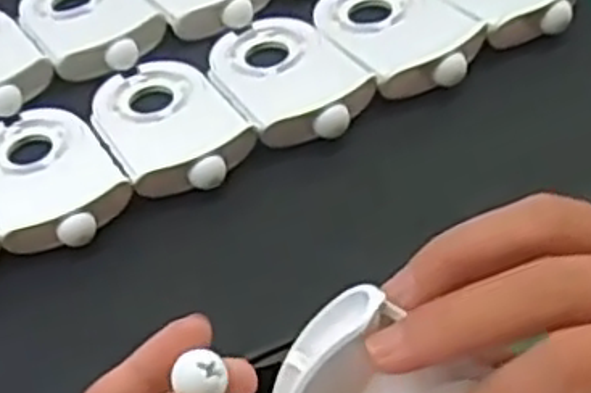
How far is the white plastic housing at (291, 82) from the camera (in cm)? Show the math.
Opposite edges: (226, 33), (344, 133)
Actual size ≈ 7.0 cm
Size in the image = √((344 − 226)² + (133 − 33)²) = 155 px
Focal length ≈ 920 px
Distance = focal length × actual size ÷ size in the image = 920 × 7.0 ÷ 155 = 41.5 cm
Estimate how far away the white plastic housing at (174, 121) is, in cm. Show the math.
Opposite edges: (115, 75), (219, 186)
Actual size ≈ 6.7 cm
Size in the image = √((219 − 115)² + (186 − 75)²) = 152 px
Distance = focal length × actual size ÷ size in the image = 920 × 6.7 ÷ 152 = 40.6 cm
